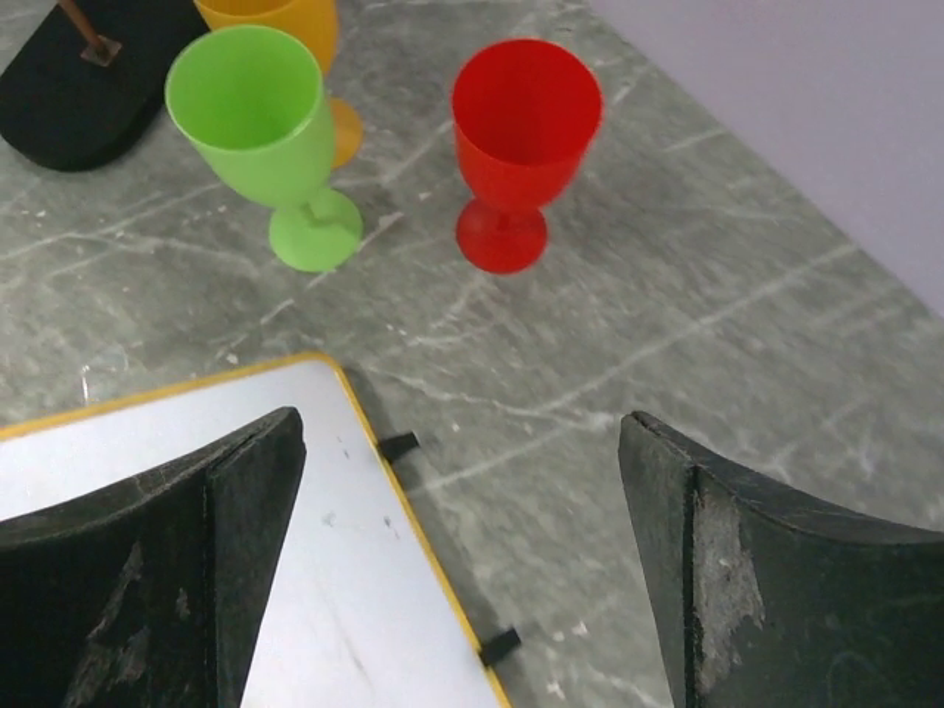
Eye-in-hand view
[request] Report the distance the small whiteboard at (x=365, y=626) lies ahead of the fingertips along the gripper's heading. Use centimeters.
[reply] 0.8 centimeters
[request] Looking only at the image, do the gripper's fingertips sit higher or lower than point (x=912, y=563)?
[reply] higher
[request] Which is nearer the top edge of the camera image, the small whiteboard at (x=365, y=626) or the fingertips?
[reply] the fingertips
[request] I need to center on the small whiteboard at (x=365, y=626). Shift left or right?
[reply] left
